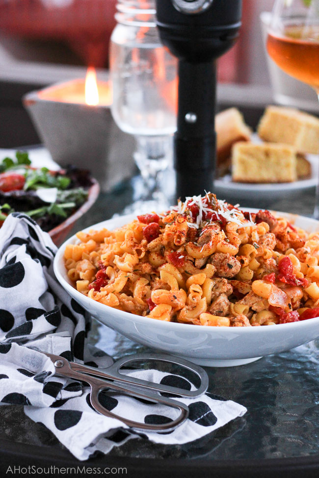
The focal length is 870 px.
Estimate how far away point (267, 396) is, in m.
0.727
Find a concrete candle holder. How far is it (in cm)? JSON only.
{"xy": [81, 131], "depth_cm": 105.3}
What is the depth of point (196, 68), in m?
0.881
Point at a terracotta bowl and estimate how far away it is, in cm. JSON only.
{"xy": [75, 216], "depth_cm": 90.8}
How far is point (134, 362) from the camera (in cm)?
76.0
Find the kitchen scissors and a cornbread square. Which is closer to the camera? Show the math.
Kitchen scissors: at (133, 386), depth ≈ 71.0 cm
Cornbread square: at (263, 163), depth ≈ 105.7 cm
Depths: 71.0 < 105.7
Answer: kitchen scissors
